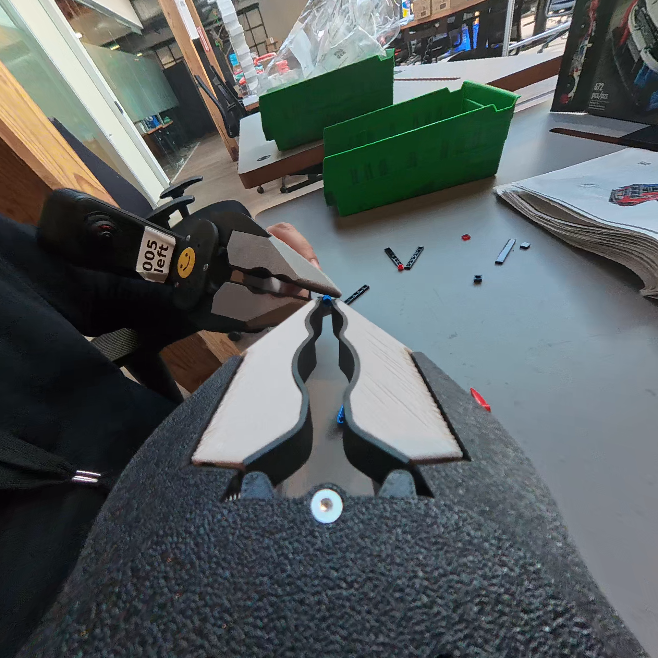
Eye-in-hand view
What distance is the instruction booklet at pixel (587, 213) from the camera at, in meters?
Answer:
0.277
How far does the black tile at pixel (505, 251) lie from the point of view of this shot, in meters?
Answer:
0.321
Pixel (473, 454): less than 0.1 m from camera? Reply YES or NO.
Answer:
YES
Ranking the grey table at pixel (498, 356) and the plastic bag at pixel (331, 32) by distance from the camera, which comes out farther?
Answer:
plastic bag
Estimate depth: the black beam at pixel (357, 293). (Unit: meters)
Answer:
0.341
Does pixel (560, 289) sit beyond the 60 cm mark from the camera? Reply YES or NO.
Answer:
NO
